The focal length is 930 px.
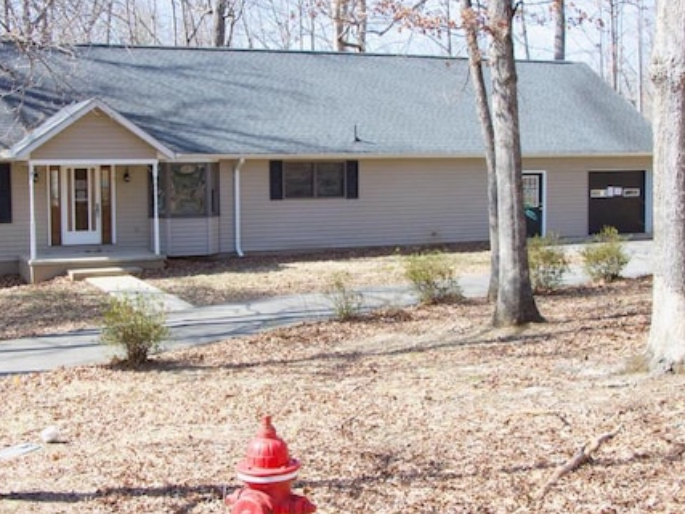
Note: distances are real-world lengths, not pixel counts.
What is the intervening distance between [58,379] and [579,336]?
18.8ft

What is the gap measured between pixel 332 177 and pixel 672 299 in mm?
14732

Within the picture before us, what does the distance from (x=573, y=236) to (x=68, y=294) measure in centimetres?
1403

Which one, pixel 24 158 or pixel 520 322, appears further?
pixel 24 158

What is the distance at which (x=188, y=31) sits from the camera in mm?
38509

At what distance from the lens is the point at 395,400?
26.0ft

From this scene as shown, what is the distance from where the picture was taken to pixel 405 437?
6.68m

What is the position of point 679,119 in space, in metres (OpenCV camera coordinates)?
(2.85, -1.16, 7.94)

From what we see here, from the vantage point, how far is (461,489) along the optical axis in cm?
543

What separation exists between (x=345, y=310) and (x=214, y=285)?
16.7 ft

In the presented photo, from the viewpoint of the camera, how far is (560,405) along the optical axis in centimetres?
731

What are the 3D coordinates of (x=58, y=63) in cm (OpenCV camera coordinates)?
(-654, -445, 2096)

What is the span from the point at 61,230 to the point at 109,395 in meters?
11.8

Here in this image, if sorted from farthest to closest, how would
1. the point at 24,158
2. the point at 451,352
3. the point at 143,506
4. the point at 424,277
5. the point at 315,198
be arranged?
1. the point at 315,198
2. the point at 24,158
3. the point at 424,277
4. the point at 451,352
5. the point at 143,506

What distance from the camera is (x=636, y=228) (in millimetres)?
25872

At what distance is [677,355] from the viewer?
7.95m

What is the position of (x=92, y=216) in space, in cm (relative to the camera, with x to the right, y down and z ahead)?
(-555, -90, 2027)

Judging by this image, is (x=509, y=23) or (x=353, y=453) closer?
(x=353, y=453)

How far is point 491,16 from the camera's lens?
1108cm

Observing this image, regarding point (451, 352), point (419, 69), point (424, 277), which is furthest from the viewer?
point (419, 69)

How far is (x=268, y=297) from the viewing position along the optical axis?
51.1ft

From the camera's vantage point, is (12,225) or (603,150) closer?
(12,225)

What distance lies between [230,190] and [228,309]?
7.17 metres
